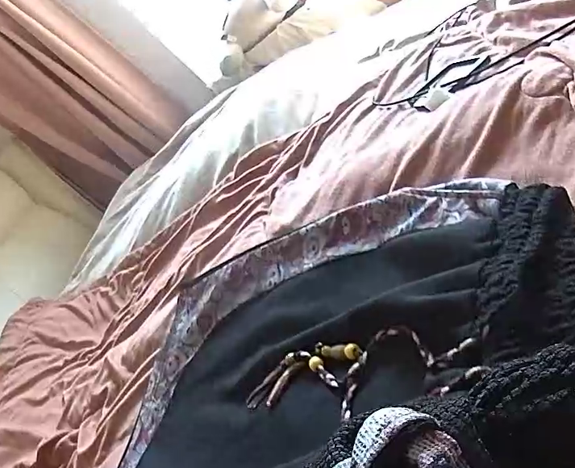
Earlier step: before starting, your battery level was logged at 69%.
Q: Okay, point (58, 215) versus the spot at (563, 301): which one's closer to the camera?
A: The spot at (563, 301).
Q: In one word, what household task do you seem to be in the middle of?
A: Laundry
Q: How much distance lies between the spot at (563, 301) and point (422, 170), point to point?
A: About 267 mm.
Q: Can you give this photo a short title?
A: Dark garment on a rumpled bed
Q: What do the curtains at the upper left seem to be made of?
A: They seem to be made of fabric.
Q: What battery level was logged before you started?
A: The battery level was logged at 69%.
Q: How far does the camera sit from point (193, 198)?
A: About 1027 mm.
